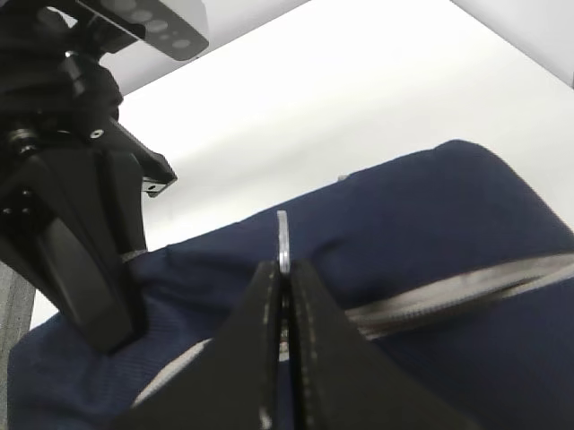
Please report how much more distance separates the camera from pixel [525, 92] than from pixel [198, 397].
About 39.3 cm

Please give distance of pixel [525, 92] from pixel [306, 275].
About 44.2 cm

I need the actual distance from pixel [379, 360] to pixel [186, 141], not the on-screen one.
About 58.5 cm

Estimate depth: pixel [199, 102].
About 67.7 cm

In this picture, how far from the camera is pixel [462, 42]?
About 54.3 cm

